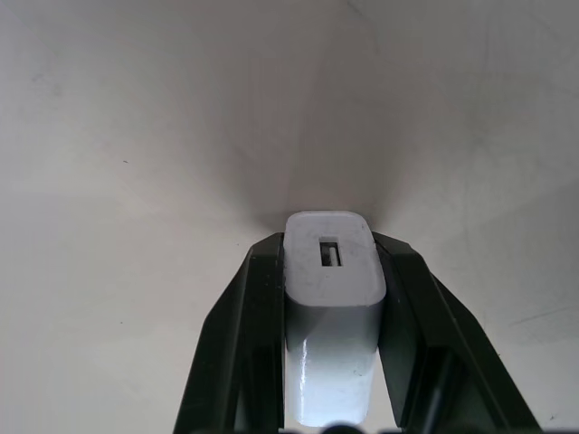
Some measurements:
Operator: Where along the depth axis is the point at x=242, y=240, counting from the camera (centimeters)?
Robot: about 10.6 centimeters
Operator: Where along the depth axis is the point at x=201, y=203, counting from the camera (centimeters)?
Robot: about 10.0 centimeters
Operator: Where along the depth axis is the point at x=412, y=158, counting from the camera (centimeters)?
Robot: about 9.1 centimeters
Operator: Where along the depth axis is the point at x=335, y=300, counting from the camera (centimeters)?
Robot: about 7.4 centimeters
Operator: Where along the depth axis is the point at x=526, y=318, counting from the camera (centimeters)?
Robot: about 12.1 centimeters
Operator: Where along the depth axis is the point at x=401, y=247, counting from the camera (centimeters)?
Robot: about 8.2 centimeters
